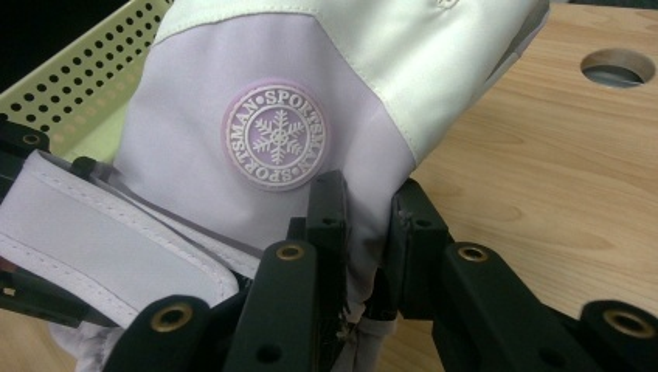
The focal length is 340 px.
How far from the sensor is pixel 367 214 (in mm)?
94

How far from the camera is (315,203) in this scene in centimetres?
8.3

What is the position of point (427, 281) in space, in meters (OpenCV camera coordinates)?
(0.023, 0.022, 0.079)

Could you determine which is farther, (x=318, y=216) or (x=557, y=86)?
(x=557, y=86)

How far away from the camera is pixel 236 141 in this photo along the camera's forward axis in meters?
0.091

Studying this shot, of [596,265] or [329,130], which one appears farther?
[596,265]

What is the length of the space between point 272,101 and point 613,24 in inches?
14.72

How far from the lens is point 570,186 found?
0.763 feet

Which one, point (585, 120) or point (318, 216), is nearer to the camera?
point (318, 216)

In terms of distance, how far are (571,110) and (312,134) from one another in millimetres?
268

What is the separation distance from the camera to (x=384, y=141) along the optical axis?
9.1 cm

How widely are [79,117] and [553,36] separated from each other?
1.660 feet

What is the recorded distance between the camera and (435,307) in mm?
78

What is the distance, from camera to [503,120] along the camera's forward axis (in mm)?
277

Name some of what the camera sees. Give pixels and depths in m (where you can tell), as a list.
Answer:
- mesh wall [84,76]
- round snowflake badge [278,137]: 0.091 m
- cuff [365,256]: 0.095 m

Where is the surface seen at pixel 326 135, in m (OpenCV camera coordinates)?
(0.000, -0.014, 0.094)

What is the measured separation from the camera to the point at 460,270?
2.59 inches

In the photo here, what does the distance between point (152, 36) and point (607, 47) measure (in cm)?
48.4
